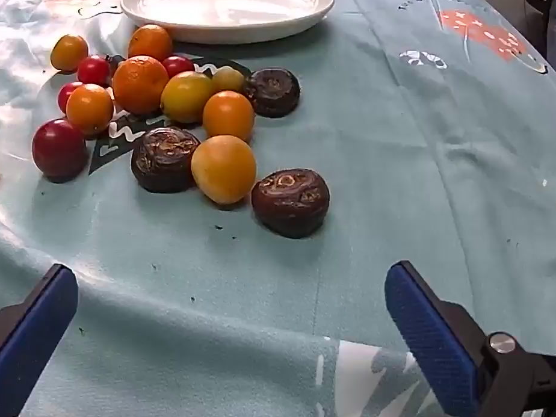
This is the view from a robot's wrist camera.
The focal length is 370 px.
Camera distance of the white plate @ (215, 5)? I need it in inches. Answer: 17.9 inches
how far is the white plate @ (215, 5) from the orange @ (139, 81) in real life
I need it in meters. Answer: 0.240 meters
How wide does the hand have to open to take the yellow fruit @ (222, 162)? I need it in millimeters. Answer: 36 millimeters
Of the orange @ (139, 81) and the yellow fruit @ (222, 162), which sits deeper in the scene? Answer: The orange
